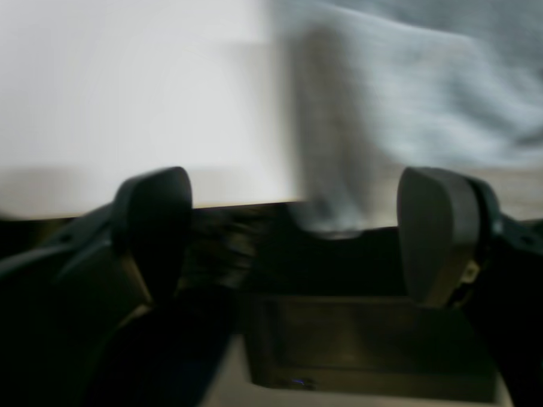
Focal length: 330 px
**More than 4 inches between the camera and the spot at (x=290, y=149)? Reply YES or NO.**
YES.

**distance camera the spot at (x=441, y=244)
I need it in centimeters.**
Approx. 7.0 centimeters.

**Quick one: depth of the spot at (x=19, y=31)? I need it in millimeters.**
Approx. 206 millimeters.

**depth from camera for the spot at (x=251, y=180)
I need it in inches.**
Approx. 7.9 inches.

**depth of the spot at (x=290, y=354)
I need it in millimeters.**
Approx. 600 millimeters.

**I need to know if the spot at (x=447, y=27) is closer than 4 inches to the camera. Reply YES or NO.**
NO.

